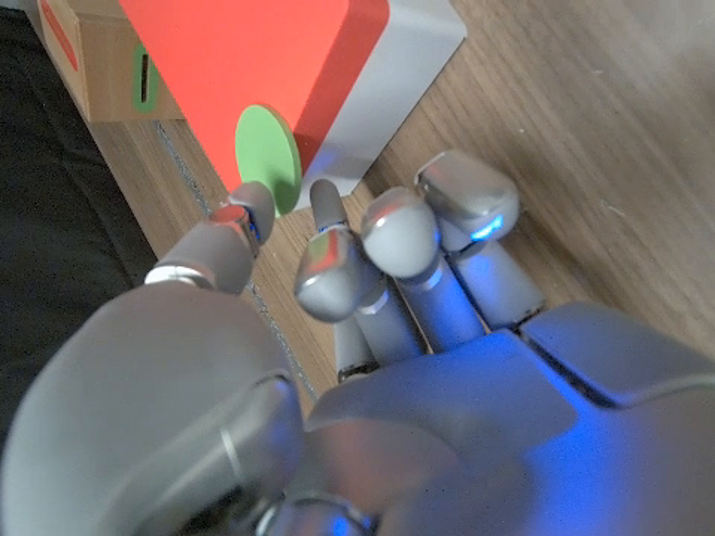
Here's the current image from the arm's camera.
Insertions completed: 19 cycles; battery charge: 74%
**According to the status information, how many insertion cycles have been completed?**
A total of 19 insertion cycles have been completed.

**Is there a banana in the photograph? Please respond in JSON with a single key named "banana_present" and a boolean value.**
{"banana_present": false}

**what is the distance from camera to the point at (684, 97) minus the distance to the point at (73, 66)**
-0.168 m

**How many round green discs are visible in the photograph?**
One disc

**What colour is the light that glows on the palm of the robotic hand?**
The light that glows on the palm is blue.

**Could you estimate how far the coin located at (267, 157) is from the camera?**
0.149 m

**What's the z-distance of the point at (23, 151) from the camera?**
0.600 m

